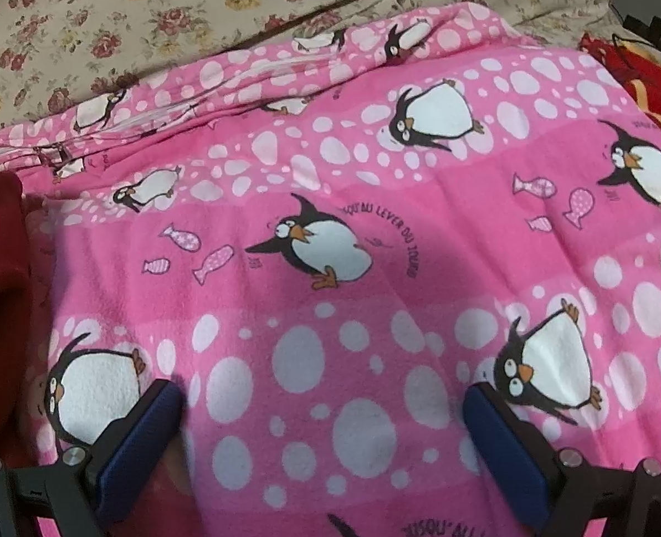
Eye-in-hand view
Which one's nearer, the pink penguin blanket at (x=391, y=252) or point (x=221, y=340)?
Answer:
Between point (x=221, y=340) and the pink penguin blanket at (x=391, y=252), the nearer to the camera turns out to be point (x=221, y=340).
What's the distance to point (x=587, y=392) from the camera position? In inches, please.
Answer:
The distance between the camera and point (x=587, y=392) comes out to 3.7 in.
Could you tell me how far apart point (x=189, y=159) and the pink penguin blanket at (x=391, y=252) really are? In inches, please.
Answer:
The Euclidean distance from point (x=189, y=159) to the pink penguin blanket at (x=391, y=252) measures 6.0 in.
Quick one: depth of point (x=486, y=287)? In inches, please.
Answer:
Point (x=486, y=287) has a depth from the camera of 5.1 in.
